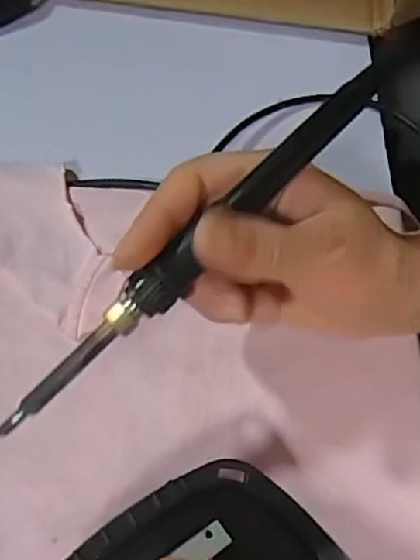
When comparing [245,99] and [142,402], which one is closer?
[142,402]

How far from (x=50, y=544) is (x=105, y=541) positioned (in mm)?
44

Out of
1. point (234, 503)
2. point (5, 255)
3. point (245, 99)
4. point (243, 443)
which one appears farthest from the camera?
point (245, 99)

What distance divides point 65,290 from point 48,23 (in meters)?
0.249

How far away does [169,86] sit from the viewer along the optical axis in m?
0.508

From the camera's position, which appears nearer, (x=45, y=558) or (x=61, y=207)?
(x=45, y=558)

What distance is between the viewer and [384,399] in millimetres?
299

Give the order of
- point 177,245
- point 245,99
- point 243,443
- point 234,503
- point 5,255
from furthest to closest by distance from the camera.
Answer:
point 245,99
point 5,255
point 243,443
point 234,503
point 177,245

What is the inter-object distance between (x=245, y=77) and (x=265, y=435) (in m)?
0.316

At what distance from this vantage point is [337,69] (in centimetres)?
46.5

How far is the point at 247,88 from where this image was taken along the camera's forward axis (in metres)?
0.503

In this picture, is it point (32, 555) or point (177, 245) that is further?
point (32, 555)

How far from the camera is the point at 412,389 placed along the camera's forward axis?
0.988 feet

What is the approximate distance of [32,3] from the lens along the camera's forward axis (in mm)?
461

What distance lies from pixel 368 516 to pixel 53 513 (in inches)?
5.60

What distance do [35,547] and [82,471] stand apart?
0.120 ft

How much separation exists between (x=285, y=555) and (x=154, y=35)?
1.250 ft

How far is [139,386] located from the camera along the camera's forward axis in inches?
11.70

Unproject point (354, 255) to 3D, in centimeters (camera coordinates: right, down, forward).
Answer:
(5.7, -1.0, 23.3)

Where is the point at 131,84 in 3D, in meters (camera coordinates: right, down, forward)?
(-0.065, -0.163, 0.509)

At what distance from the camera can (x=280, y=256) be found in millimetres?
217

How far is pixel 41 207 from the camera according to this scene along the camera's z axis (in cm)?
34.9

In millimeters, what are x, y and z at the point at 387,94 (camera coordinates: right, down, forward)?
(273, -285, 920)
